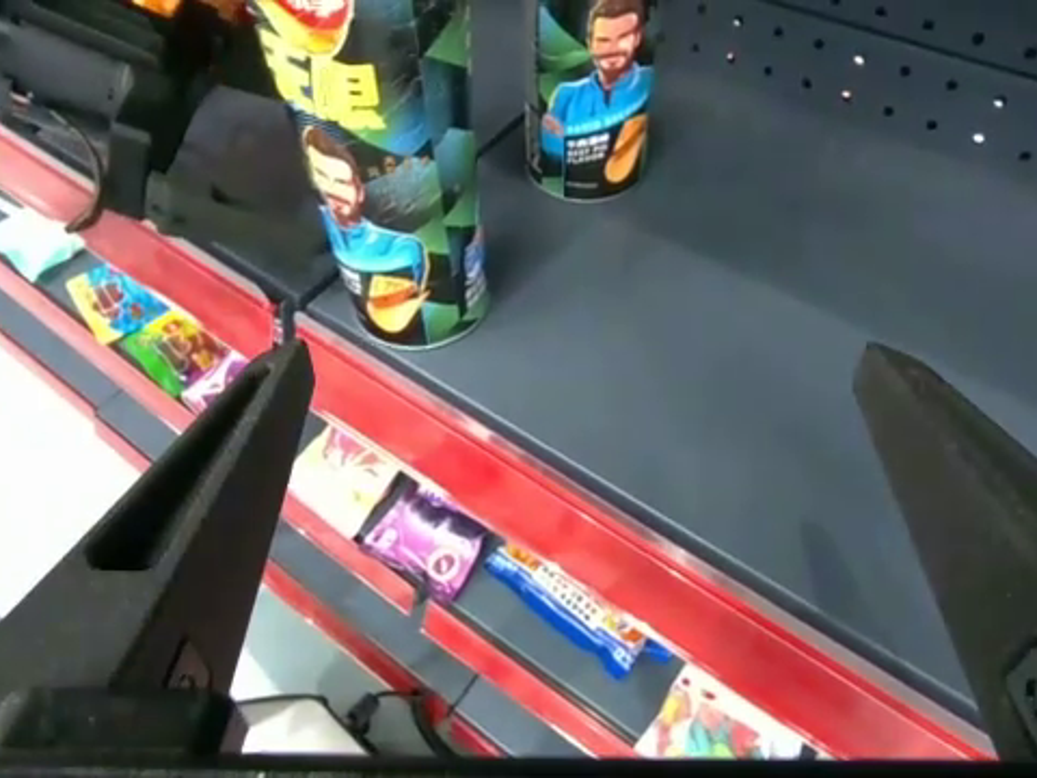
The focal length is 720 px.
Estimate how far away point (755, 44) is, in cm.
42.0
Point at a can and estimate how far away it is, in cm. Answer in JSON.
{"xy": [595, 33], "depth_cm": 31.1}
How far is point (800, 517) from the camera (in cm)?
27.2
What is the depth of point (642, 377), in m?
0.313
